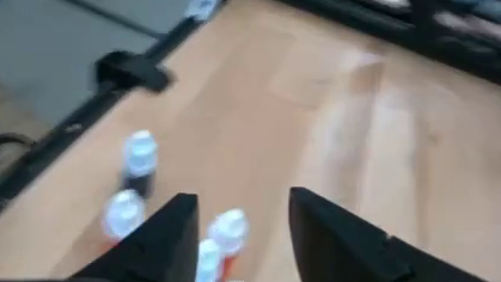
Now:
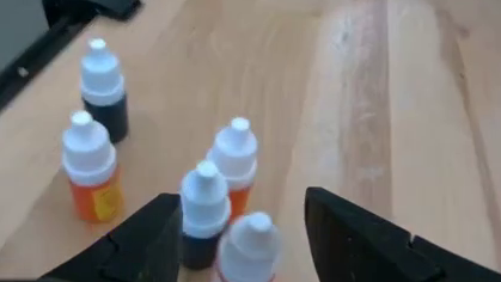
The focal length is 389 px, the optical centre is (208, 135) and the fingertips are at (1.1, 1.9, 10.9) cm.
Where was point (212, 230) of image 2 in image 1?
out of view
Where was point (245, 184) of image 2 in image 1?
[233, 254]
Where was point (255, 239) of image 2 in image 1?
out of view
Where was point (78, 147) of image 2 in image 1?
[120, 214]
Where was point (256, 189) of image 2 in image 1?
[240, 259]
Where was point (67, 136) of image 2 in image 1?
[112, 208]
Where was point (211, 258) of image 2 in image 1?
out of view
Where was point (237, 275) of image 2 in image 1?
out of view
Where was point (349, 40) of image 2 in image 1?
[338, 134]
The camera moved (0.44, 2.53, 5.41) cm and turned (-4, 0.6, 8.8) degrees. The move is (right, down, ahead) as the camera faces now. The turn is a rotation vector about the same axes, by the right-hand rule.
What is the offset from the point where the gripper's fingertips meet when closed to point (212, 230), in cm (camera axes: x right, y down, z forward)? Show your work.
In image 1: out of view, so can't triangulate
Depth: about 12.3 cm
Right of the camera = (x - centre x) * depth / focal length = (212 - 208) * 12.3 / 389 = 0.1 cm
Down from the camera = (y - centre y) * depth / focal length = (230 - 135) * 12.3 / 389 = 3.0 cm
Offset = (right, down, depth) - fingertips = (0.1, 3.0, 12.3) - (1.1, 1.9, 10.9) = (-1.0, 1.1, 1.4) cm
Between the fingers? maybe
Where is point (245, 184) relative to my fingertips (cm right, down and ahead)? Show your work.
In image 1: (233, 254)
Lens distortion: small
Corrected for the turn = (233, 254) rotated by (4, -0.6, -8.8) degrees = (244, 220)
Parallax in y = 220 - 184 = 36 px
Pixels from centre = 220 - 135 = 85 px
Depth = (focal length * move down - pixels from centre * move ahead) / parallax = (389 * 2.53 - 85 * 5.41) / 36 = (984.17 - 459.85) / 36 = 524.32 / 36 = 14.6 cm
Right of the camera = (x - centre x) * depth / focal length = (245 - 208) * 14.6 / 389 = 1.4 cm
Down from the camera = (y - centre y) * depth / focal length = (184 - 135) * 14.6 / 389 = 1.8 cm
Offset = (right, down, depth) - fingertips = (1.4, 1.8, 14.6) - (1.1, 1.9, 10.9) = (0.3, -0.1, 3.7) cm
Between the fingers? no
